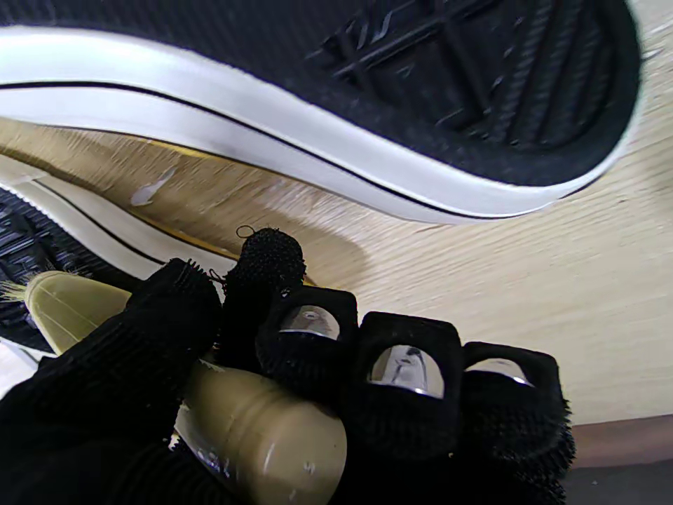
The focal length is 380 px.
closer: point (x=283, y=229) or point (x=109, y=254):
Point (x=109, y=254).
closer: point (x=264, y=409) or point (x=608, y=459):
Point (x=264, y=409).
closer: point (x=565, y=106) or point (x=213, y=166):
Point (x=565, y=106).
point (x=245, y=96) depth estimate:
8 centimeters.
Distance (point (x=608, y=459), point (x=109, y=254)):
38 centimeters.
